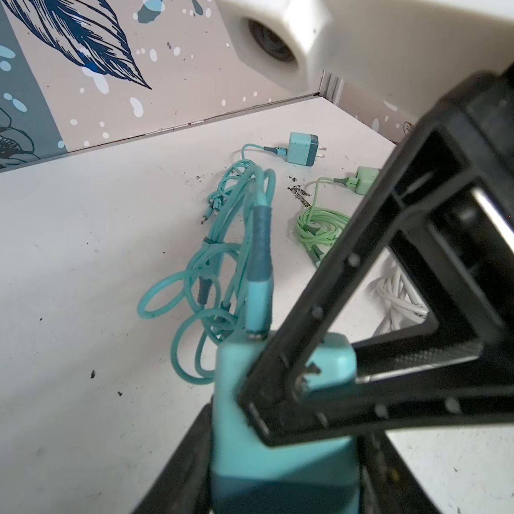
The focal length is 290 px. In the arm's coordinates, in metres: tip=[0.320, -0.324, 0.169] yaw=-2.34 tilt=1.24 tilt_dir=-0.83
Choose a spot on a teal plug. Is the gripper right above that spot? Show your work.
Teal plug: at (283, 465)
Where the gripper would land: (282, 414)
Offset right in the picture ≈ -0.002 m
Offset up in the picture ≈ -0.015 m
Picture right, in the arm's axes = (cos(yaw), sin(yaw)) = (cos(-2.34), sin(-2.34)) = (-0.696, -0.718)
Picture up, in the arm's axes = (-sin(yaw), cos(yaw)) = (0.718, -0.696)
Move = offset right × picture right + offset up × picture up = -0.002 × (-0.696, -0.718) + (-0.015) × (0.718, -0.696) = (-0.009, 0.012) m
Target = tip + move = (0.320, -0.324) + (-0.009, 0.012) = (0.311, -0.312) m
Length of the move = √((-0.009)² + 0.012²) = 0.015 m
Lined up (within 0.02 m)? 0.015 < 0.02, so yes
